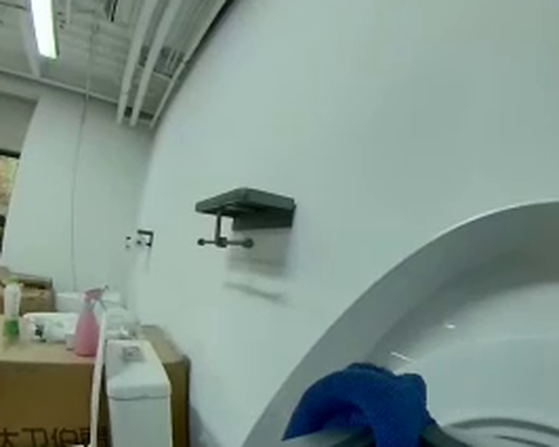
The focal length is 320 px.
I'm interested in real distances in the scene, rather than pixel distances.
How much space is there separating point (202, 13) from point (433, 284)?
275.9 centimetres

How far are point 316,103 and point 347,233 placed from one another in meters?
0.316

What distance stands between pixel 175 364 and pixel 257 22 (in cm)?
132.6

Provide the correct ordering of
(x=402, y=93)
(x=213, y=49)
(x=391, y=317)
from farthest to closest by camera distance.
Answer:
(x=213, y=49) > (x=402, y=93) > (x=391, y=317)

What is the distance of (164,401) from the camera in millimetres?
609

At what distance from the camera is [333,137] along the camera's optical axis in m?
0.543

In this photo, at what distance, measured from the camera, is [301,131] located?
655 millimetres

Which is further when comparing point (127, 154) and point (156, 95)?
point (127, 154)

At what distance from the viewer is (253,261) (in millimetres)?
704

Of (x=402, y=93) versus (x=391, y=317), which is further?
(x=402, y=93)

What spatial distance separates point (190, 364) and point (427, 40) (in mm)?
1053

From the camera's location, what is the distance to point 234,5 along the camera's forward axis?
2.057m

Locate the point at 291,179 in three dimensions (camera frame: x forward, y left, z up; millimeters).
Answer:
(637, -21, 85)

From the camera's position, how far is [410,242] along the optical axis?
339mm

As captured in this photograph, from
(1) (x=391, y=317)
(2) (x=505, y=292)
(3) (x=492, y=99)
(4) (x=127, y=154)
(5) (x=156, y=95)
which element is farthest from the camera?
(4) (x=127, y=154)

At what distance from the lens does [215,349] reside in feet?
2.684

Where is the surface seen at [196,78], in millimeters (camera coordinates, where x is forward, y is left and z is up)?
(2258, 604, 983)

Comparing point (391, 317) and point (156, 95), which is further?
point (156, 95)

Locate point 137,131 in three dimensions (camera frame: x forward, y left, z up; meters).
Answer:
(4.418, 1.911, 1.218)

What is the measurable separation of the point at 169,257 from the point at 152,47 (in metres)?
2.073

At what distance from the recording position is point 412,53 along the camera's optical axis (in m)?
0.422

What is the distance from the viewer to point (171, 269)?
4.802ft

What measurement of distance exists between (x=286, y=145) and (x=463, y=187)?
454 mm
